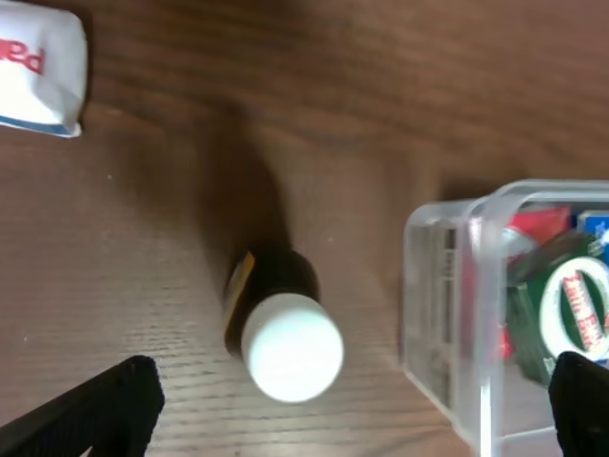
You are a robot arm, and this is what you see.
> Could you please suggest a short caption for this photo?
Tabletop items viewed from a gripper
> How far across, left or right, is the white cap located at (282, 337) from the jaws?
Left 17 millimetres.
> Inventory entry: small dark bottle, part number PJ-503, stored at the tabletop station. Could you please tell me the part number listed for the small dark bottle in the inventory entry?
PJ-503
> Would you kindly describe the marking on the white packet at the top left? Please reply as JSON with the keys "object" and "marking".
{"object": "white packet", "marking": "red lettering"}
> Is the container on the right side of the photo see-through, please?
Yes, the container on the right is clear.
